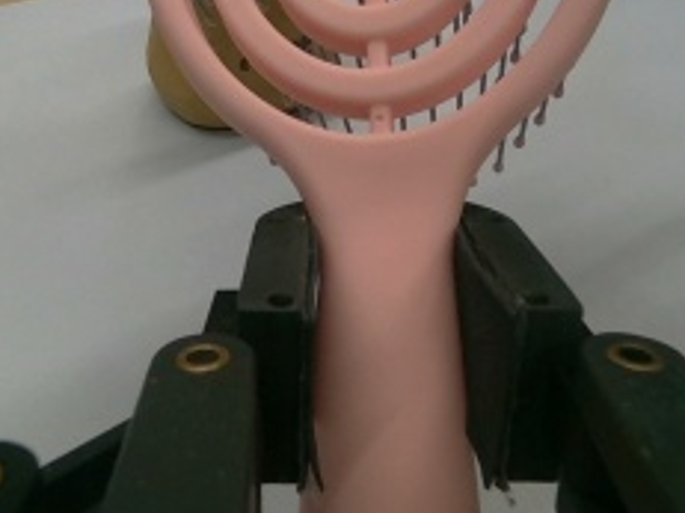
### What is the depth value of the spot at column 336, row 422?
8.2 cm.

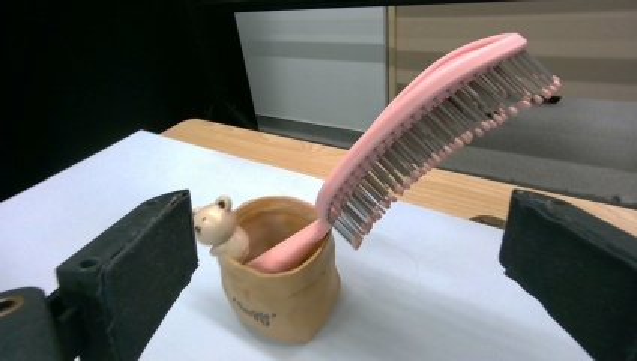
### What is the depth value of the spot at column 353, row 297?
24.9 cm.

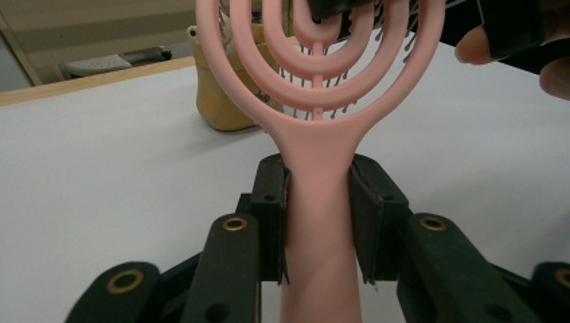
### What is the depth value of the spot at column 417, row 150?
25.8 cm.

